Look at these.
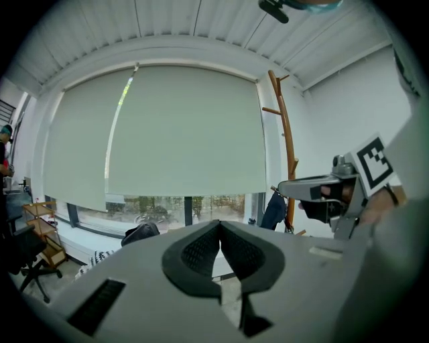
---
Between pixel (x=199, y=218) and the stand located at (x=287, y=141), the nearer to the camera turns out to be the stand located at (x=287, y=141).
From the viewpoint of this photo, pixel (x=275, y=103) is 106 centimetres away.
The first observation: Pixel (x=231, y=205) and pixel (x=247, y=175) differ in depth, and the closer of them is pixel (x=247, y=175).
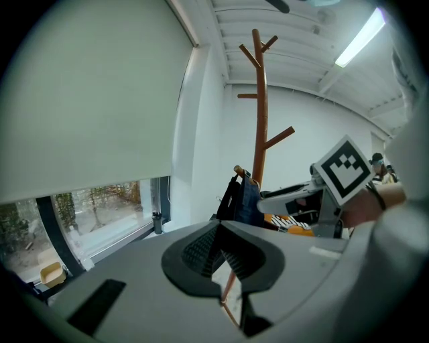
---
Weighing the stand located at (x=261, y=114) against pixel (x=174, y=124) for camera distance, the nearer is the stand located at (x=261, y=114).
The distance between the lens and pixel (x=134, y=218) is 78 centimetres.
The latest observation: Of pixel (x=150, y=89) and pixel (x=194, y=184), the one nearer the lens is pixel (x=150, y=89).
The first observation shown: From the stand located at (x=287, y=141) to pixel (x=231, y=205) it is 114 centimetres.
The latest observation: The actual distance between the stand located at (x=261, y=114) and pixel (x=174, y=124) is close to 85 centimetres.
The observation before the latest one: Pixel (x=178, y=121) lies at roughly 93 centimetres from the camera.
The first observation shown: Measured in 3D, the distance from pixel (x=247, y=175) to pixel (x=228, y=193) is 30 centimetres.
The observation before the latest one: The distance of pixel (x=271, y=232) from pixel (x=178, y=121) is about 110 centimetres.
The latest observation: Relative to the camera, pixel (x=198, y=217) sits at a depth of 112 centimetres.
